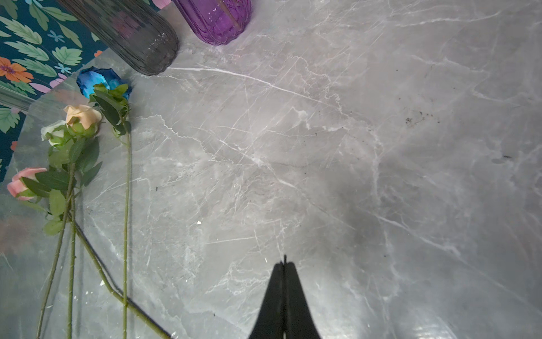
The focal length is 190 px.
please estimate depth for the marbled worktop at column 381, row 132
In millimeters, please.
187

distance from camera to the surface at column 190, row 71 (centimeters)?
33.1

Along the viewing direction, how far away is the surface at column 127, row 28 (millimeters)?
295

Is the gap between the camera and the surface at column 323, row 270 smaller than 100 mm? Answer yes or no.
No.

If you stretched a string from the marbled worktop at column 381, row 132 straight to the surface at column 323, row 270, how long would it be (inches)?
5.3

